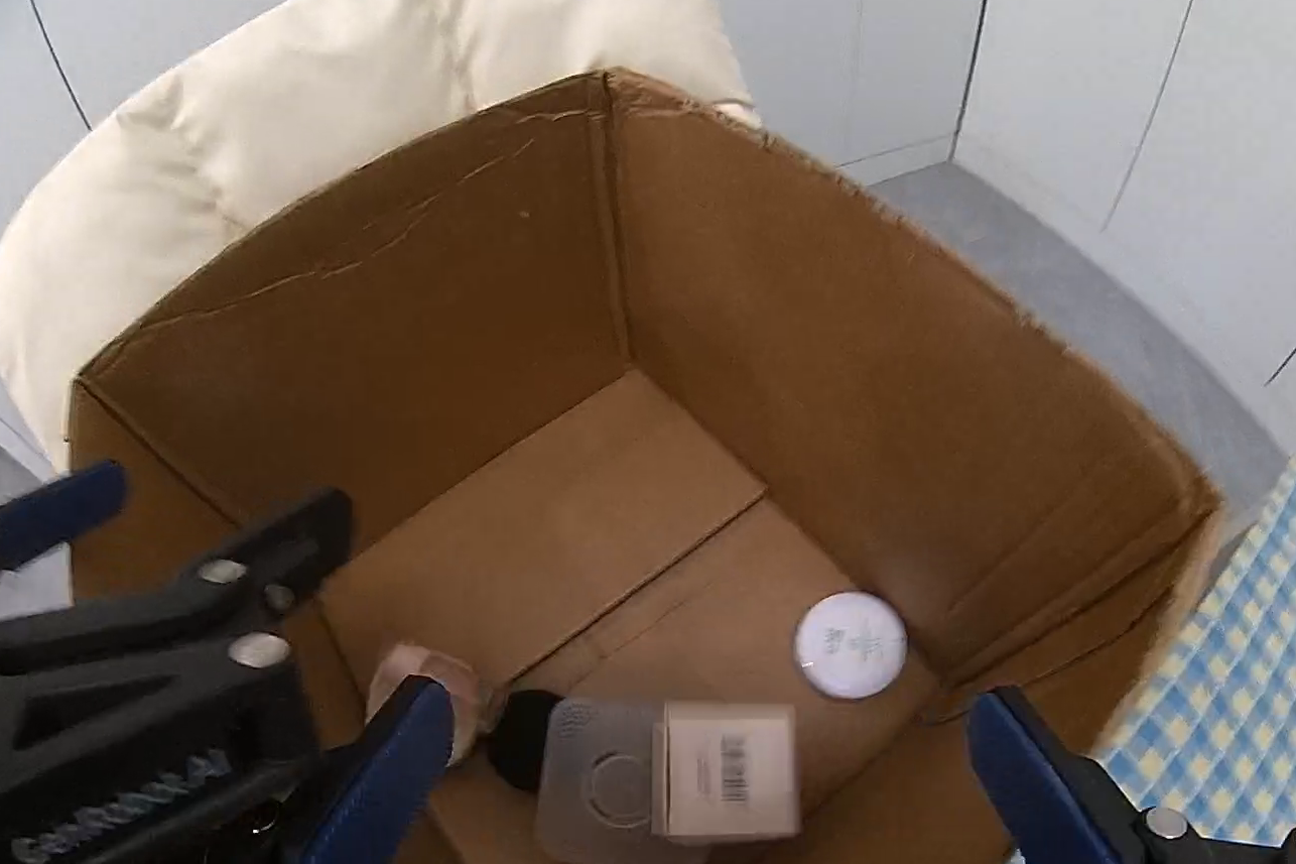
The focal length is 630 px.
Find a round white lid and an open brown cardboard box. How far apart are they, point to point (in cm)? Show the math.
Round white lid: pixel (852, 646), depth: about 31.1 cm
Open brown cardboard box: pixel (726, 206), depth: about 23.6 cm
Difference in the image plane: about 20.7 cm
Depth difference = 31.1 - 23.6 = 7.5 cm
Distance = sqrt(difference in the image plane^2 + depth difference^2) = sqrt(20.7^2 + 7.5^2) = 22.0 cm
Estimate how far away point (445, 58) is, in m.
0.281
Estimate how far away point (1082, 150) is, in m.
0.942
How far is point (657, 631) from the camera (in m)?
0.334
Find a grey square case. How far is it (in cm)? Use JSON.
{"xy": [595, 800], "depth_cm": 26.1}
